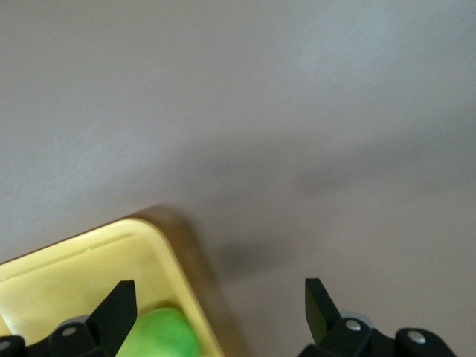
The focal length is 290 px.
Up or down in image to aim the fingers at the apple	down
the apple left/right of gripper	left
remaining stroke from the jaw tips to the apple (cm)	10.6
